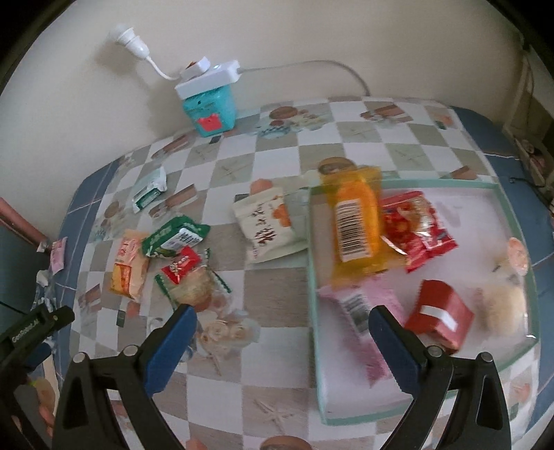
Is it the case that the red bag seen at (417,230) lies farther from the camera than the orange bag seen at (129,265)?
Nope
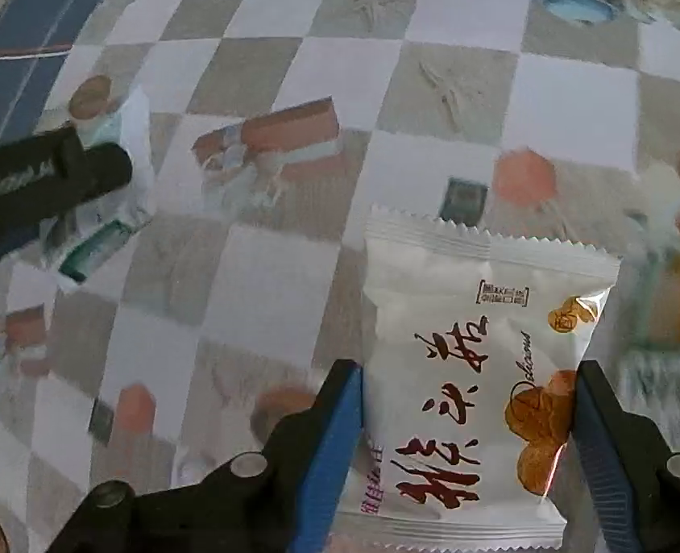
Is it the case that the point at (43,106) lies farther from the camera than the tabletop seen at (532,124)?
Yep
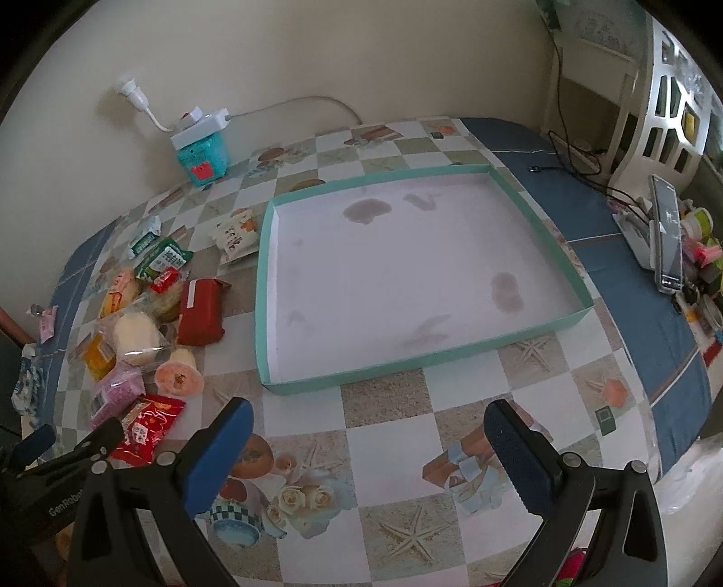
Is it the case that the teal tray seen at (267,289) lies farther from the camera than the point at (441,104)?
Nope
